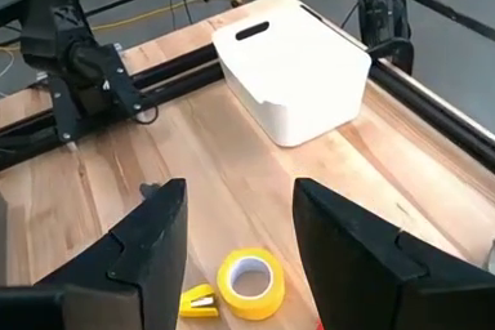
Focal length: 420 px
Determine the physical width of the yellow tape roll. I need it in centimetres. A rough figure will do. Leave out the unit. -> 6
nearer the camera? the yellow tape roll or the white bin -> yellow tape roll
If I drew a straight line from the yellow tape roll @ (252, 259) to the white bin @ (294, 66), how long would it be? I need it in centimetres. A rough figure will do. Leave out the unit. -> 27
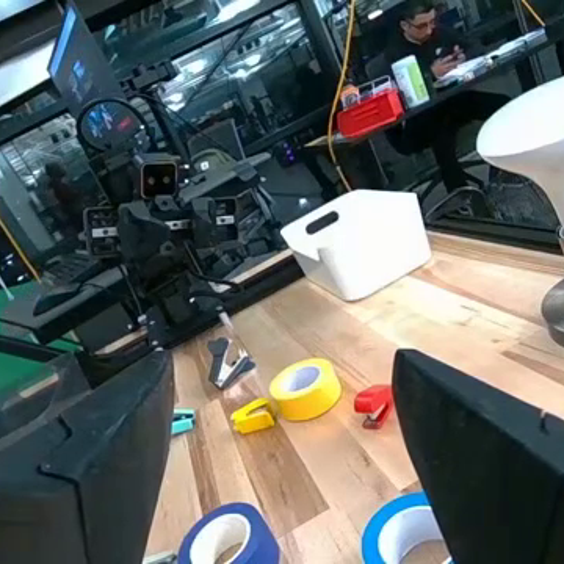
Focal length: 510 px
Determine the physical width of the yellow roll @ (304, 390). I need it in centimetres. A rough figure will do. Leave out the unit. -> 6
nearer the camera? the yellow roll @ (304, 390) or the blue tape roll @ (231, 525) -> blue tape roll
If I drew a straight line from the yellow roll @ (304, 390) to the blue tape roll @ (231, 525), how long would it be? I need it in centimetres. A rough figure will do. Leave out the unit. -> 14
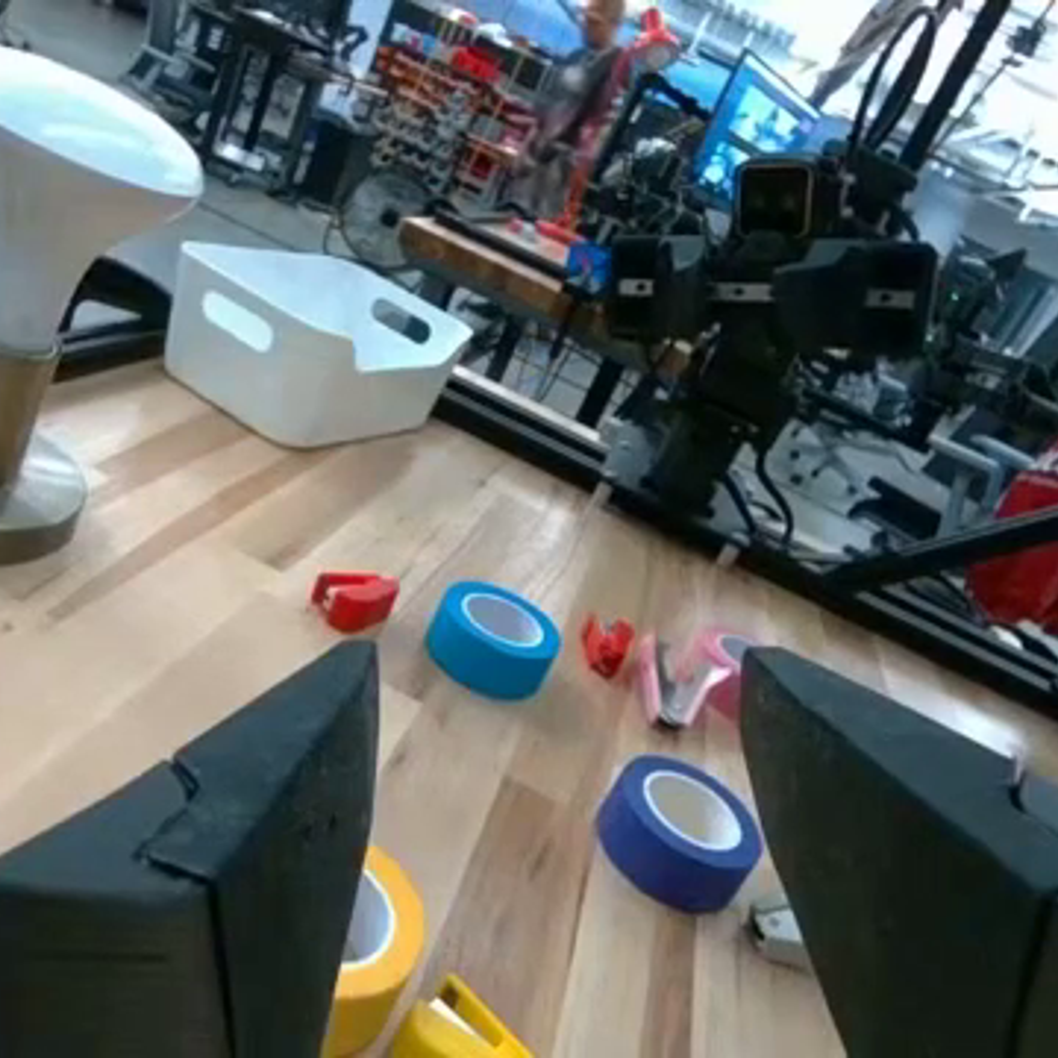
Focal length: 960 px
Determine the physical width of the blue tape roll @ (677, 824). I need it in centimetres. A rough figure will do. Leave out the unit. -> 6
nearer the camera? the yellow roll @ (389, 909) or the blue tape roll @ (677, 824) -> yellow roll
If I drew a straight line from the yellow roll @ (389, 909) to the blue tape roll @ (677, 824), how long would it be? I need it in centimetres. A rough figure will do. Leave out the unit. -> 15
